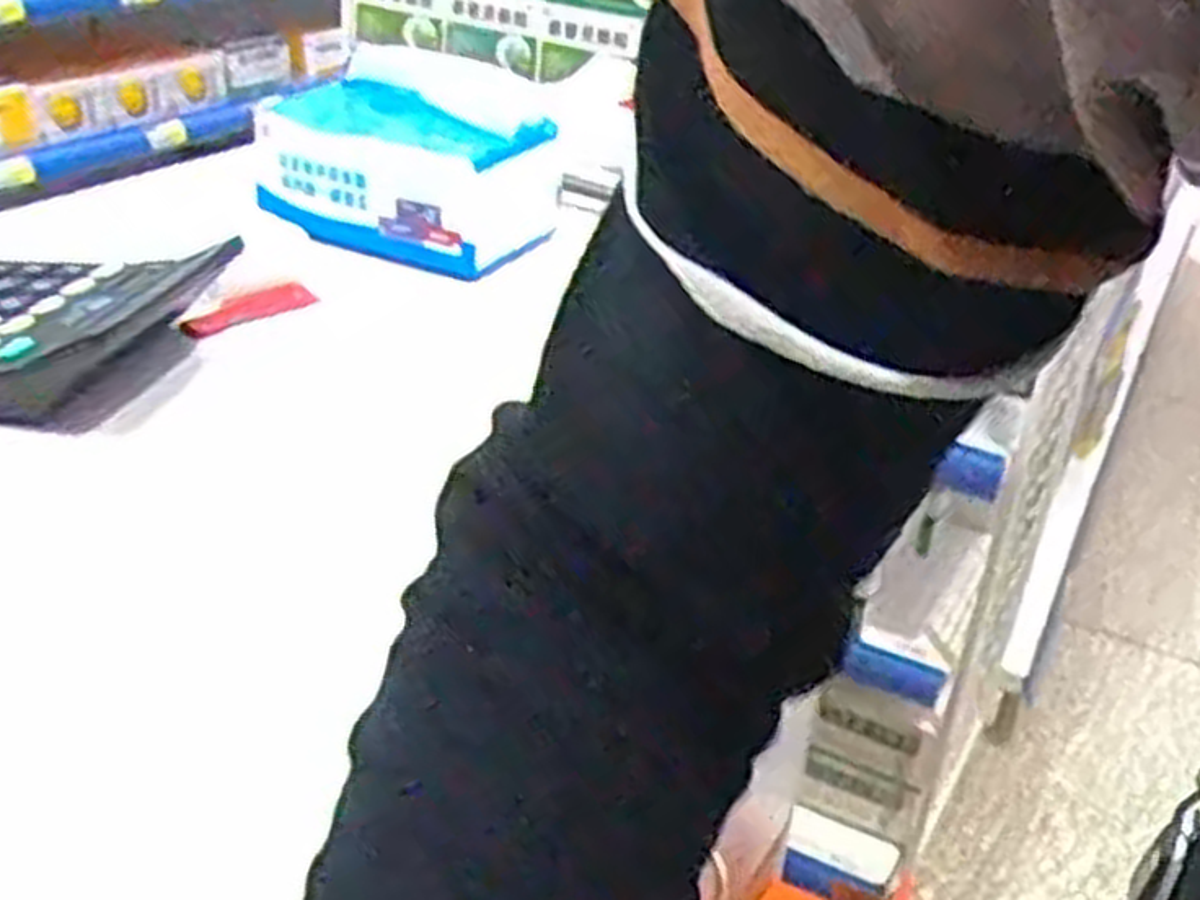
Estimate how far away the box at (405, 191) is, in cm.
67.1
